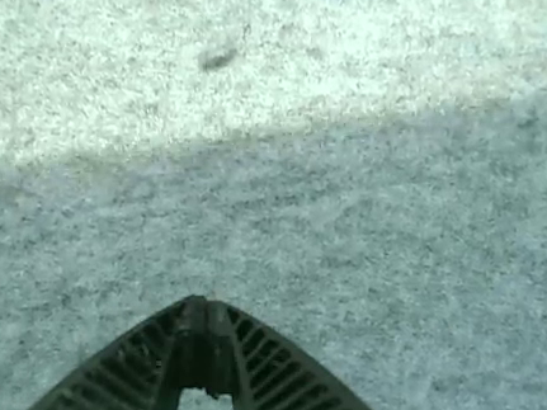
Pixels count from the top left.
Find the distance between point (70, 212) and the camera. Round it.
17 centimetres
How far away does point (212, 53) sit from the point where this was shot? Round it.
19 centimetres
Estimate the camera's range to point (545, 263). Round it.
18 centimetres
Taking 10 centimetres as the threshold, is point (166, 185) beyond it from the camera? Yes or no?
Yes
